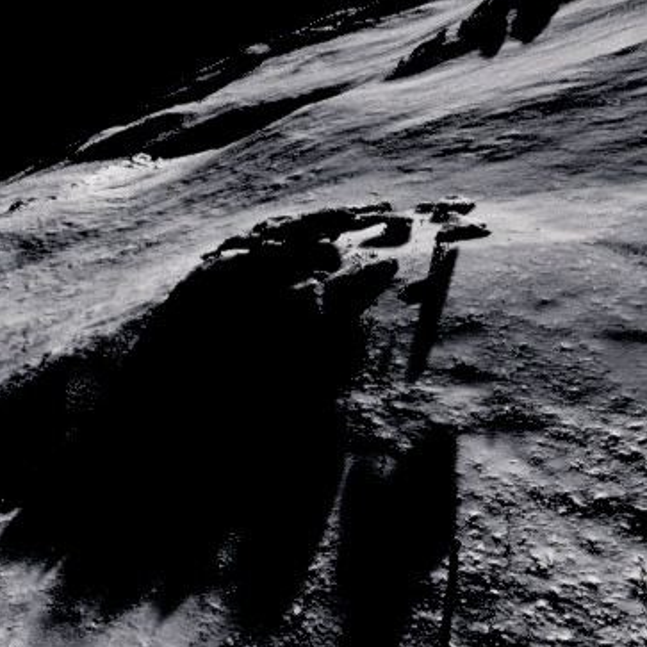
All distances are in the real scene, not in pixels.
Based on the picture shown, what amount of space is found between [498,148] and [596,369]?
10461 millimetres

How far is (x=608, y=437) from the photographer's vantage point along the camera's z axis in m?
6.99

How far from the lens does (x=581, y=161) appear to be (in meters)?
13.7

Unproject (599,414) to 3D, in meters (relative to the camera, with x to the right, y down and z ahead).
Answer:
(3.52, 1.10, 7.36)

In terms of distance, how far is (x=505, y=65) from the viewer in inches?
1113

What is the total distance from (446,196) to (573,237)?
4.05m

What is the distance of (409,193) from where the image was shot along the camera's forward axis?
15988mm

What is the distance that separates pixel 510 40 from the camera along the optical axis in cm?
3620

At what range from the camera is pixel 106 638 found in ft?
22.2

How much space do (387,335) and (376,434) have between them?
225 centimetres

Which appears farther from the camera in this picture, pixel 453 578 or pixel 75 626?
pixel 75 626

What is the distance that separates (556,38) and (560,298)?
28299mm

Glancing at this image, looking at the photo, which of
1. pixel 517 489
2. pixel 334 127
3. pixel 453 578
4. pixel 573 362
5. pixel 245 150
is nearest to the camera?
pixel 453 578

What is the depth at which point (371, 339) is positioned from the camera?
9581 millimetres

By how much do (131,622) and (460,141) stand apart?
1621cm

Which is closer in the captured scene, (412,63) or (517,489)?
(517,489)

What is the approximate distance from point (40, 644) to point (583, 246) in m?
9.95

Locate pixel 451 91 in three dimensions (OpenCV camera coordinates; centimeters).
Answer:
(607, -1103, 2564)

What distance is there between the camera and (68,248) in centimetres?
2974

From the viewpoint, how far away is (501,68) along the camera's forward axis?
90.3 feet

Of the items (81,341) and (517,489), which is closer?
(517,489)

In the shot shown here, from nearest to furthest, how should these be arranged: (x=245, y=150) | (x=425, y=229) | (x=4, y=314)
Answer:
(x=425, y=229)
(x=4, y=314)
(x=245, y=150)

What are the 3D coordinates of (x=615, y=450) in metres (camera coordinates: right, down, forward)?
(3.42, 1.43, 6.80)
